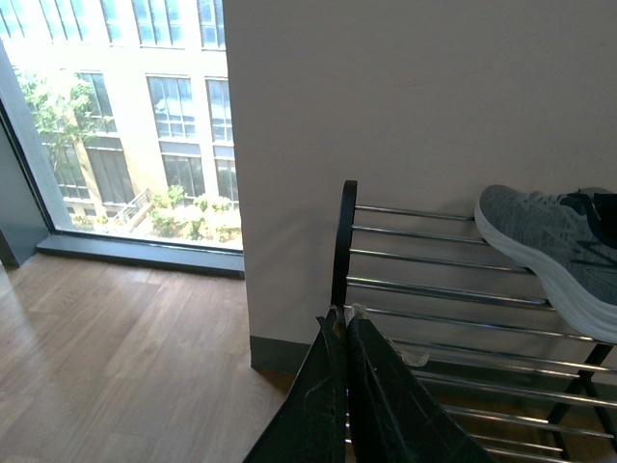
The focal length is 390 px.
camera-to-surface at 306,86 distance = 529mm
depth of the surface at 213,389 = 867mm
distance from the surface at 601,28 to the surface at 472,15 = 144mm
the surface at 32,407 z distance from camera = 831mm
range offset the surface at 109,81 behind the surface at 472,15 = 560mm
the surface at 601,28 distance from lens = 441mm
